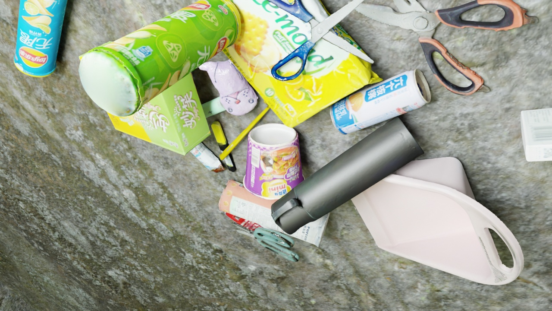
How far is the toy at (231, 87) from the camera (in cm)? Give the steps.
Edges: (211, 61), (244, 114)
Real size across the line of sight ≈ 10.3 cm
Apparent size = √((244 − 211)² + (114 − 61)²) = 62 px
Focal length ≈ 400 px
Depth = focal length × real size / apparent size = 400 × 10.3 / 62 = 66.5 cm
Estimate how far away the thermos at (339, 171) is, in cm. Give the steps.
Edges: (278, 225), (411, 133)
Real size across the line of sight ≈ 24.5 cm
Apparent size = √((411 − 278)² + (225 − 133)²) = 162 px
Depth = focal length × real size / apparent size = 400 × 24.5 / 162 = 60.5 cm
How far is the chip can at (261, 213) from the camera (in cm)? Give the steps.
Edges: (221, 194), (324, 230)
Real size across the line of sight ≈ 21.9 cm
Apparent size = √((324 − 221)² + (230 − 194)²) = 109 px
Depth = focal length × real size / apparent size = 400 × 21.9 / 109 = 80.4 cm
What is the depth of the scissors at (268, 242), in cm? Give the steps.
Edges: (236, 224), (298, 256)
Real size across the line of sight ≈ 15.1 cm
Apparent size = √((298 − 236)² + (256 − 224)²) = 70 px
Depth = focal length × real size / apparent size = 400 × 15.1 / 70 = 86.3 cm
